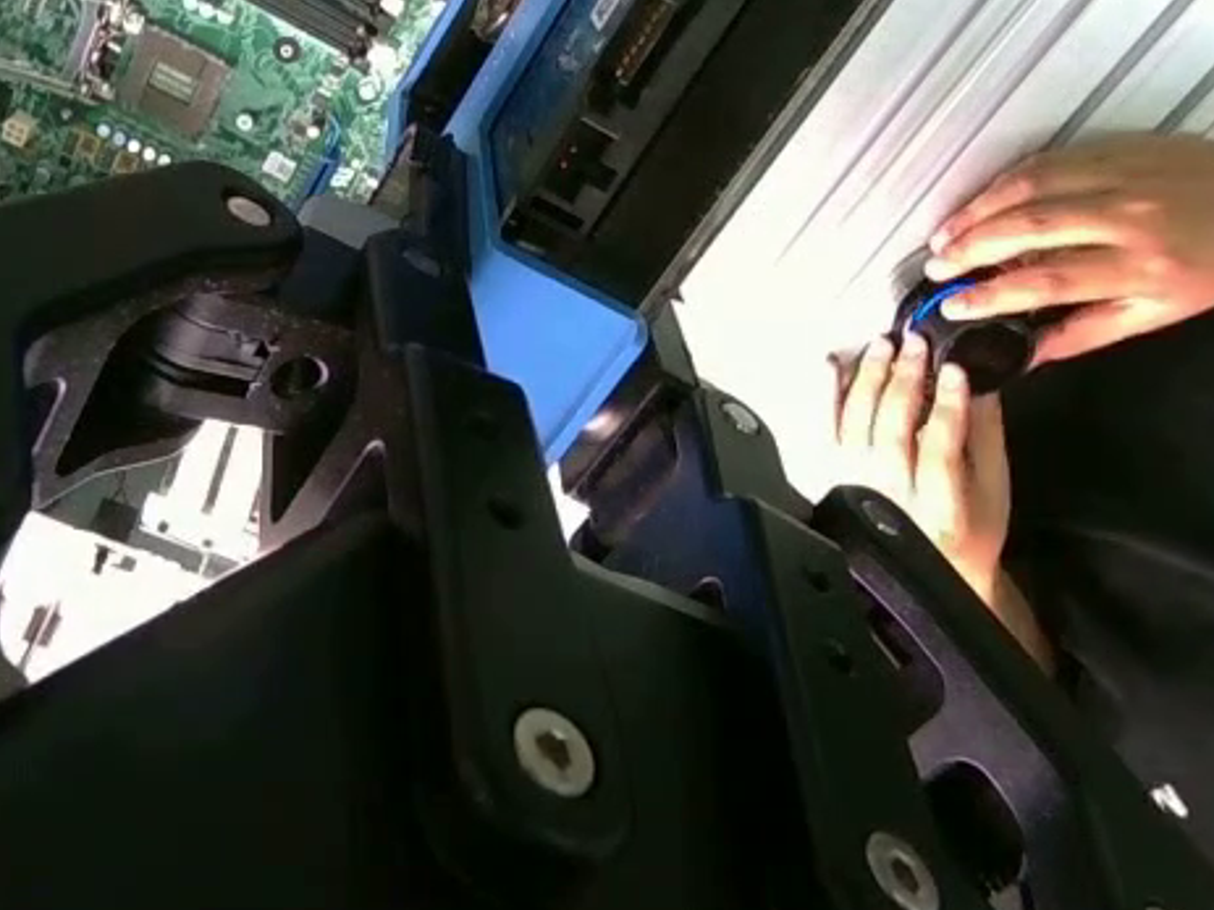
Prompt: How wide is the square chip at x=171, y=82, for grasping purposes?
Response: Roughly 1.6 inches

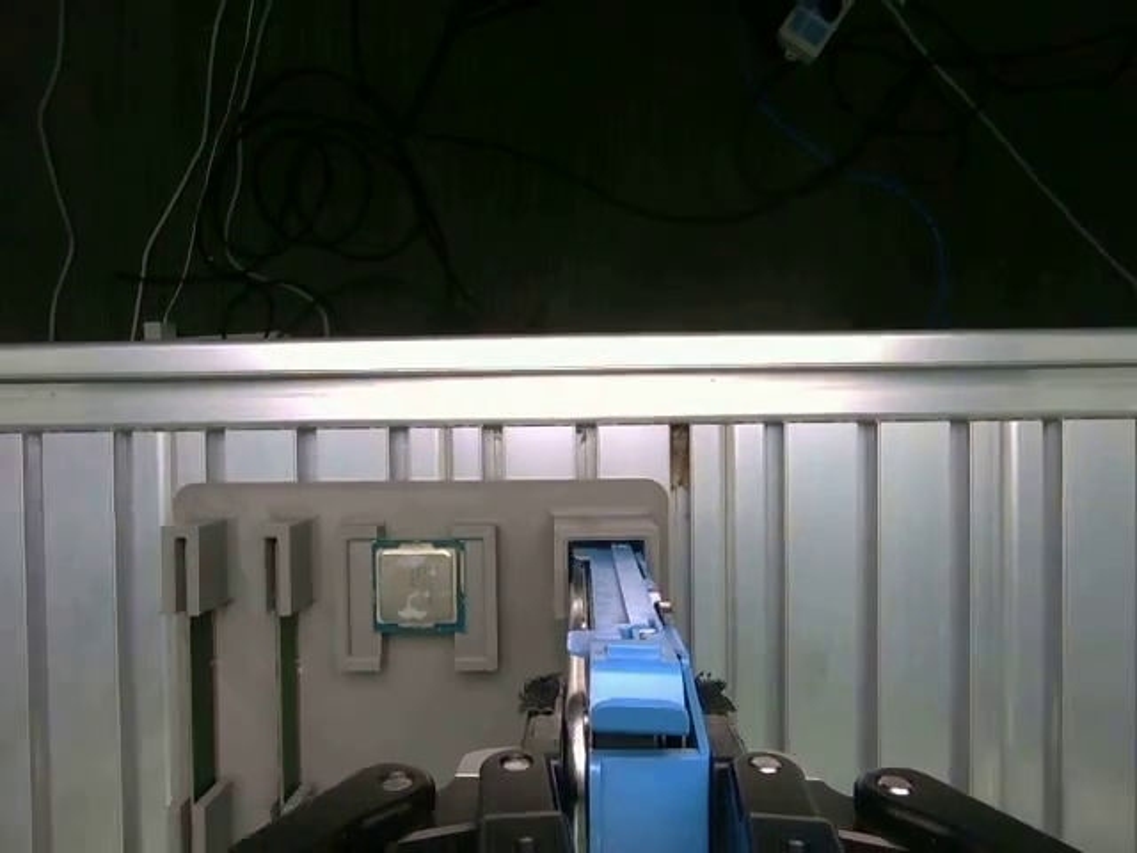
Prompt: How wide is the processor chip, for grasping purposes?
Response: Roughly 1.4 inches

